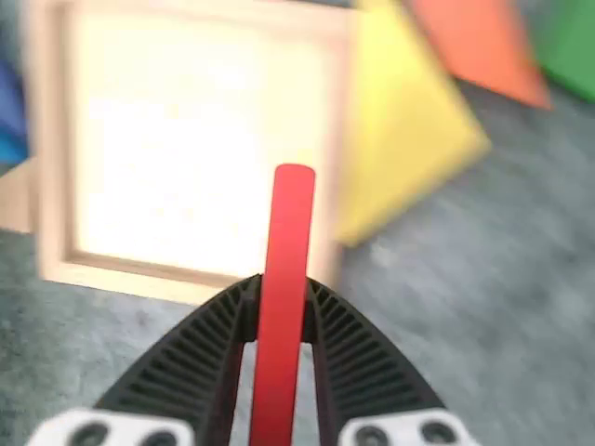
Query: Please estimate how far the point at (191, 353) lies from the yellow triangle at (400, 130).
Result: 11.9 cm
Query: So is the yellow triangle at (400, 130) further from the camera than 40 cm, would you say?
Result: No
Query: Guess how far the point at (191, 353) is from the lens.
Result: 9.4 cm
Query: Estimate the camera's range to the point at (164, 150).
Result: 17.8 cm
